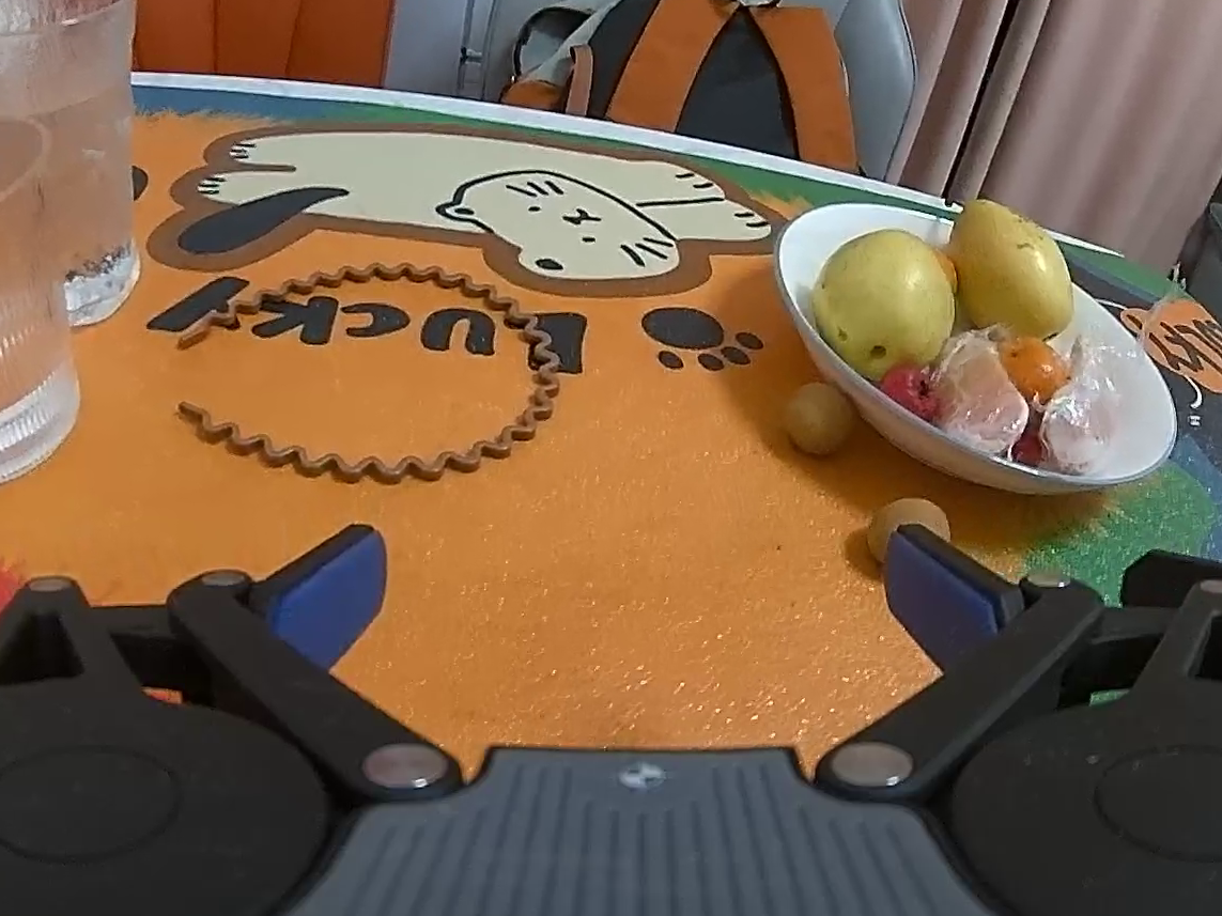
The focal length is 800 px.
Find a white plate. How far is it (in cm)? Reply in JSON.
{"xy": [1155, 415], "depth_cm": 30.9}
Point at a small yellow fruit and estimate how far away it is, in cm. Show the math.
Position in the image: (816, 415)
Opposite edges: (793, 394), (843, 444)
Apparent span = sqrt((843 - 793)**2 + (444 - 394)**2) = 71 px
Physical span ~ 2.7 cm
Distance = focal length * physical span / apparent span = 800 * 2.7 / 71 = 30.4 cm
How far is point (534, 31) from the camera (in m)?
0.784
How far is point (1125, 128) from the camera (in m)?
1.599
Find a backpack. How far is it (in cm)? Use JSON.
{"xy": [679, 58], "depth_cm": 75.1}
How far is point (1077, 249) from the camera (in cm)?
55.8
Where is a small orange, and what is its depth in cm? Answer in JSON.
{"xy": [1035, 367], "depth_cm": 30.7}
